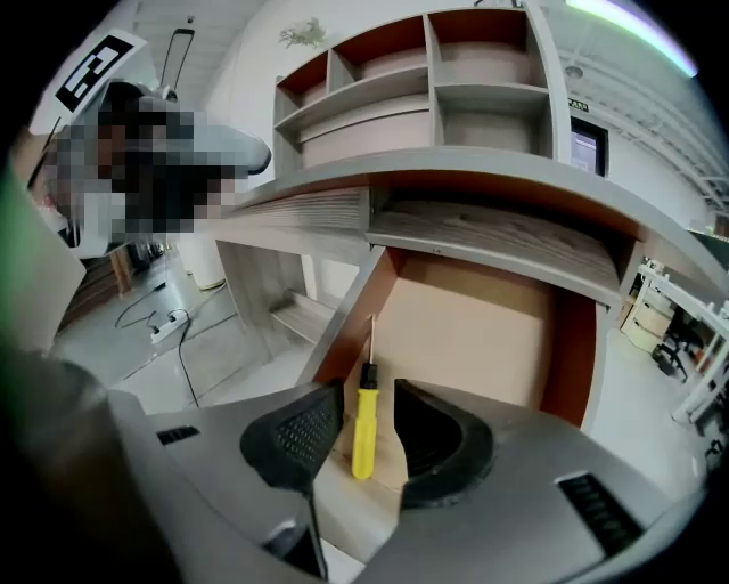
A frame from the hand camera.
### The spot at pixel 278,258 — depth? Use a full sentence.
Relative to the camera, the spot at pixel 278,258 sits at a depth of 0.684 m.

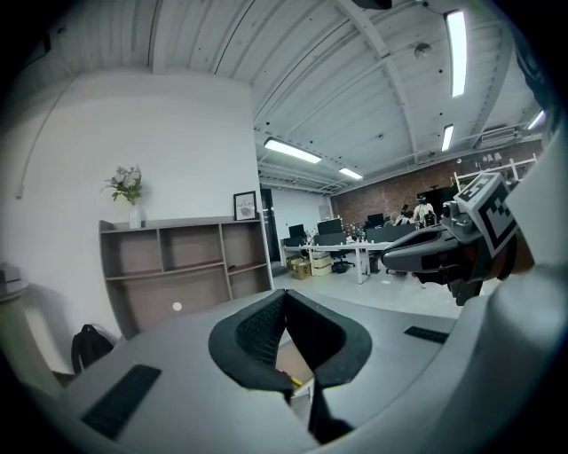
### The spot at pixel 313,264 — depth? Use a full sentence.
Relative to the camera, the spot at pixel 313,264 sits at a depth of 3.279 m.

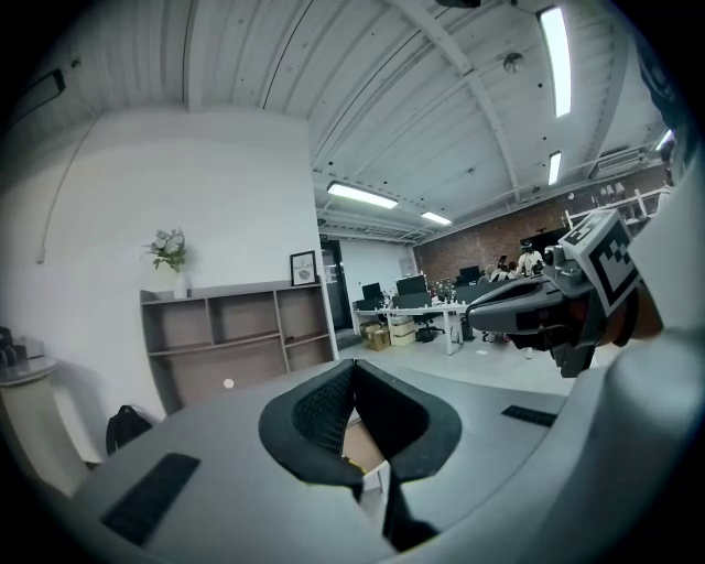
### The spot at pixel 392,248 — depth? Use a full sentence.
Relative to the camera, the spot at pixel 392,248 sits at a depth of 5.372 m.

